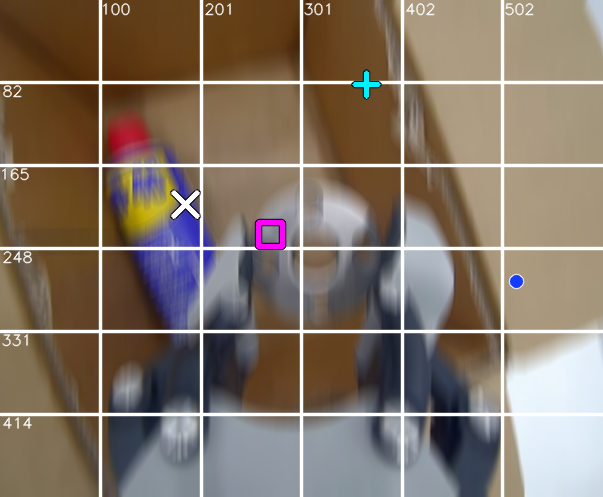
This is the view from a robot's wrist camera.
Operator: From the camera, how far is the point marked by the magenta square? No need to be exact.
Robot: 0.12 m
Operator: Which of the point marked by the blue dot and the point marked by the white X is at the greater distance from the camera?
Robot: the point marked by the white X
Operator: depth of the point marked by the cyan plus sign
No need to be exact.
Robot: 0.20 m
